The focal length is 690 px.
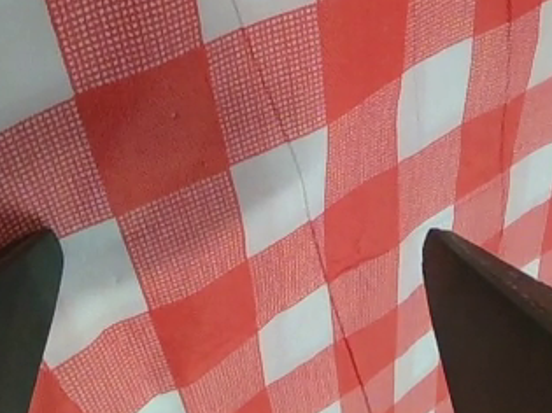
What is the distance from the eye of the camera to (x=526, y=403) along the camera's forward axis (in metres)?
0.10

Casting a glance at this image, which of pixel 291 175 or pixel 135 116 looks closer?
pixel 135 116

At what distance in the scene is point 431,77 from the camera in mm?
192

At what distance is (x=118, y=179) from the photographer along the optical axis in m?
0.14

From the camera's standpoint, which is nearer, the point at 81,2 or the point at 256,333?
the point at 81,2

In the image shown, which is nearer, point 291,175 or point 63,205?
point 63,205

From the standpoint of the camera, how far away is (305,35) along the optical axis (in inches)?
6.12

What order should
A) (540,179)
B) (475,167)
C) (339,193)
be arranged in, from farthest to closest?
(540,179) > (475,167) > (339,193)

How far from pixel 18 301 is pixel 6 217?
0.059 feet

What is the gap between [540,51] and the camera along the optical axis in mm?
217

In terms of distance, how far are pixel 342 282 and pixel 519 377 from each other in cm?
11.9

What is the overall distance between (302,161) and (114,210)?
0.05m

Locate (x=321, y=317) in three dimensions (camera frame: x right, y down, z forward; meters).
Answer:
(0.013, 0.036, 0.224)

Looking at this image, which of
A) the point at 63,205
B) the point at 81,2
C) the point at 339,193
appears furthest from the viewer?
the point at 339,193

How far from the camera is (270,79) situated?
156mm

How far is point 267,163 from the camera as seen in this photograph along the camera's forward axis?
17.0 cm

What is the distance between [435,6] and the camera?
0.18 m

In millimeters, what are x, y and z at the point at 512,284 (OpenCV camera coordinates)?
(36, 12, 111)

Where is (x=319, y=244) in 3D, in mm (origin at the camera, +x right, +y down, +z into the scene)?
(11, 11, 202)

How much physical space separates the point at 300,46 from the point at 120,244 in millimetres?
61

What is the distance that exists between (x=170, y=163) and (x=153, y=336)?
52 mm

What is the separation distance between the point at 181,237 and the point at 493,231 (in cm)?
14.1

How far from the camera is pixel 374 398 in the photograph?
277 millimetres
